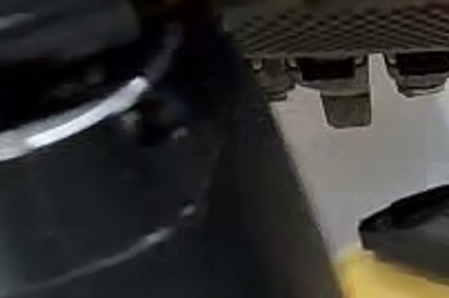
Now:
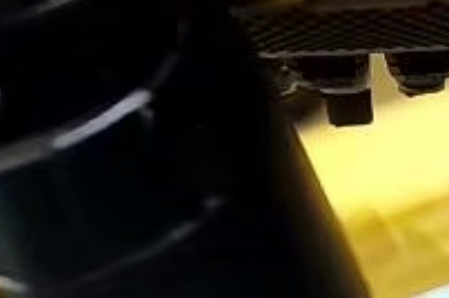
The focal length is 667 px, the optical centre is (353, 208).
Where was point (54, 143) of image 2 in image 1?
on the gripper
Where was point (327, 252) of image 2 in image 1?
on the gripper
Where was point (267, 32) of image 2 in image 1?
on the gripper
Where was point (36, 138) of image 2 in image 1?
on the gripper
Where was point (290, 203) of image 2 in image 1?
on the gripper
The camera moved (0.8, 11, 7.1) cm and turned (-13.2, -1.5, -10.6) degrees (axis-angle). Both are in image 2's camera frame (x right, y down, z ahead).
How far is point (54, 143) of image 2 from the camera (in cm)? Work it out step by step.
In image 1: it moves with the camera, so can't triangulate
Estimated depth ≈ 5.5 cm
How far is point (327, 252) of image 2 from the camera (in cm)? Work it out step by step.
In image 1: it moves with the camera, so can't triangulate
Estimated depth ≈ 7.2 cm
